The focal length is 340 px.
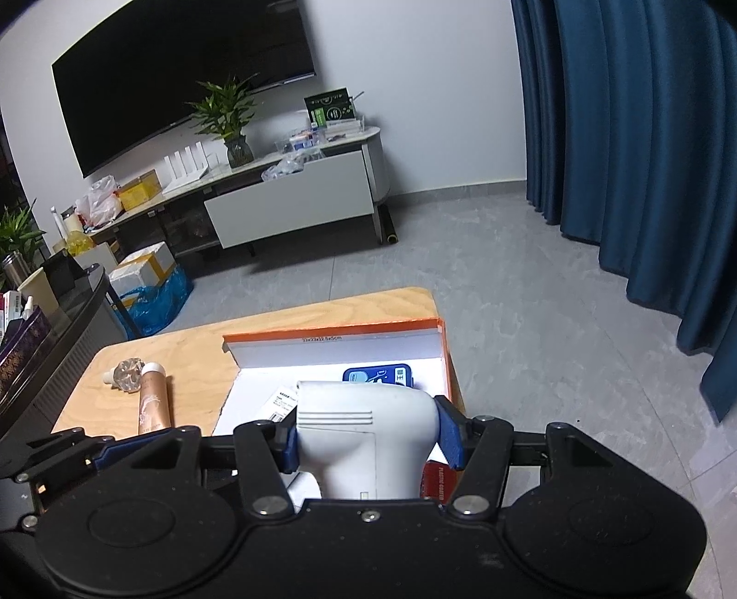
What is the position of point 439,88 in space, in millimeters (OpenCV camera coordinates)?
(302, -1047, 1244)

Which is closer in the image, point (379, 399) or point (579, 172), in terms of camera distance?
point (379, 399)

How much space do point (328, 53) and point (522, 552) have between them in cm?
165.7

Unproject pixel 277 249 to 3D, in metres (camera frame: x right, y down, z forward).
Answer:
(-0.436, -0.351, 1.544)

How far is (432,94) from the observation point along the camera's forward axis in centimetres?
126.7

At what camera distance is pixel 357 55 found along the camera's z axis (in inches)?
45.42

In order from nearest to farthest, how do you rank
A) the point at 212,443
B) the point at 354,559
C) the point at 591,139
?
the point at 354,559 → the point at 212,443 → the point at 591,139

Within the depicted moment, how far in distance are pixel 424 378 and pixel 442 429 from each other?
0.649 feet

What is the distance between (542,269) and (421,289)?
2.761 feet

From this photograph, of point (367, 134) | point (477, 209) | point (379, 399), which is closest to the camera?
point (379, 399)

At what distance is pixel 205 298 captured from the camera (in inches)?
52.84

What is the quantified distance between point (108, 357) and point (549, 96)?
5.018 feet

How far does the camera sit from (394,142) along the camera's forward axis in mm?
1437

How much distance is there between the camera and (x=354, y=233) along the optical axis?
1.508m

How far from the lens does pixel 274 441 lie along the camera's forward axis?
0.097 m

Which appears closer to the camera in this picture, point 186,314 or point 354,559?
point 354,559

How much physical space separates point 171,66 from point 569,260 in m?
1.897

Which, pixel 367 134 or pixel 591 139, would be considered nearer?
pixel 591 139

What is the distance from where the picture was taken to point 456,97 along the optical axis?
1266mm

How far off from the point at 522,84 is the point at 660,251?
1.019 m

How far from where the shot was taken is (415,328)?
309mm

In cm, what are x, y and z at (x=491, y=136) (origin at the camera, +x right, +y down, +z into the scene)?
(56.5, -88.5, 137.6)

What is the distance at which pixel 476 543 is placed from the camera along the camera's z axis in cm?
4.6
